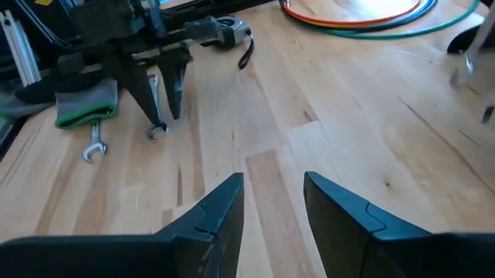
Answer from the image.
Looking at this frame, should the TCP go left to align with the wrench @ <97, 146>? Answer: Yes.
depth from camera for the wrench @ <97, 146>
(in cm) Answer: Roughly 31.0 centimeters from the viewpoint.
